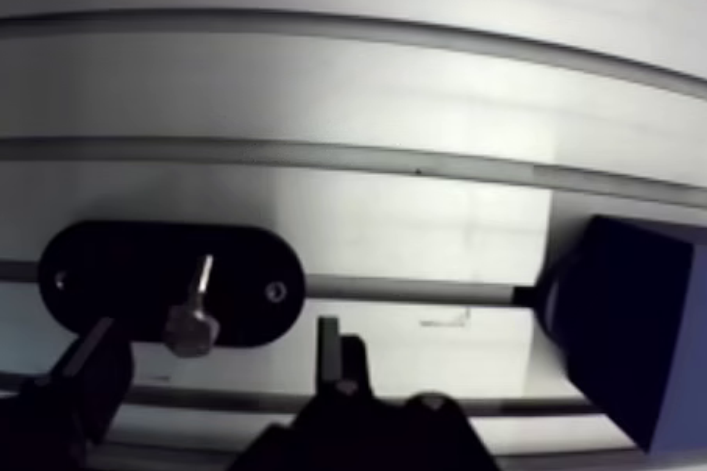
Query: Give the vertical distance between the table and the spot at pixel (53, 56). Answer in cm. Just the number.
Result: 0.0
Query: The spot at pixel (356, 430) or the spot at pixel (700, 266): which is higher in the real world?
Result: spot at pixel (356, 430)
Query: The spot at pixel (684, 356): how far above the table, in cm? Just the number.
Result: 7.0
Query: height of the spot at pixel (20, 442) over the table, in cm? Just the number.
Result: 11.9
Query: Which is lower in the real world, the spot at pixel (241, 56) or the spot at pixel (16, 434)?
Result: spot at pixel (241, 56)
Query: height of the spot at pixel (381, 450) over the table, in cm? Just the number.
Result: 11.2
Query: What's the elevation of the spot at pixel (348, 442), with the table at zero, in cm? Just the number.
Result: 11.6
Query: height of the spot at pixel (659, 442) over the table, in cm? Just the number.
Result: 7.0
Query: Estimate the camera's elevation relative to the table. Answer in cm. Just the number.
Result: 22.4
